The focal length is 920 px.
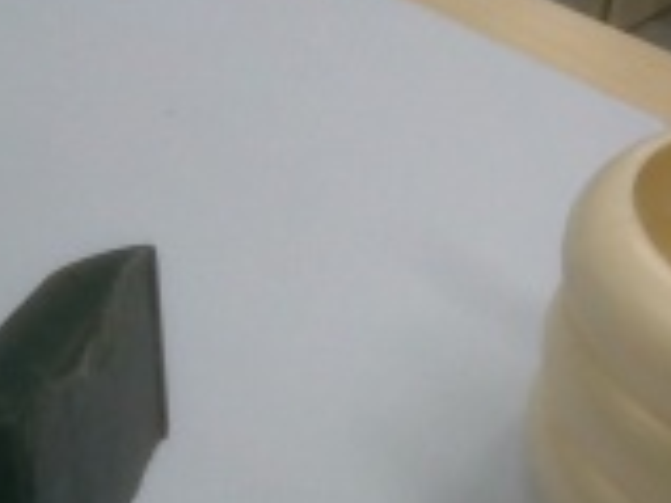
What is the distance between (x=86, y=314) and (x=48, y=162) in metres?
0.321

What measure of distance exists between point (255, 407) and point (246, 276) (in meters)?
0.060

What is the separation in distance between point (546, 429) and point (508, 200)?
0.448 ft

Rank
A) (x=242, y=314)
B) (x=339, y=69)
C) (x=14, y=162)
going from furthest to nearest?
(x=339, y=69) → (x=14, y=162) → (x=242, y=314)

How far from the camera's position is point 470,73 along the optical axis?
44.4cm

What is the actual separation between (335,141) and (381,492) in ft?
0.583

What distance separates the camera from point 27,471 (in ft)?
0.224

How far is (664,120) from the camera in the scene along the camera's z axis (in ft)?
1.467

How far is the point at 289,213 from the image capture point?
1.196ft

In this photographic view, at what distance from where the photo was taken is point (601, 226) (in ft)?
0.696

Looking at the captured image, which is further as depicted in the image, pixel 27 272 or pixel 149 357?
pixel 27 272

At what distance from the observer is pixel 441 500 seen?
10.53 inches

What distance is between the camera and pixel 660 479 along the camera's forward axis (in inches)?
8.42

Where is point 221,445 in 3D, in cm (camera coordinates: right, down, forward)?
(-3.4, 5.9, 28.2)

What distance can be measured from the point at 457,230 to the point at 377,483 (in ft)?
0.398

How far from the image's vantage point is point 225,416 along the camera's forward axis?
29.0 centimetres

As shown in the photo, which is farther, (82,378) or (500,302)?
(500,302)

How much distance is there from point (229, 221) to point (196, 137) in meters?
0.061

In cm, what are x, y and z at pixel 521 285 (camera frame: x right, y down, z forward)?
(6.8, 1.2, 33.6)

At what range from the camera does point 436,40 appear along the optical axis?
0.469m

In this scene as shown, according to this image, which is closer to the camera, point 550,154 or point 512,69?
point 550,154

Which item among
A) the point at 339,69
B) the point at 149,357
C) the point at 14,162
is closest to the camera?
the point at 149,357

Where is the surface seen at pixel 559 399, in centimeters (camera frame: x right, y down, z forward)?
(6.0, 3.9, 24.2)
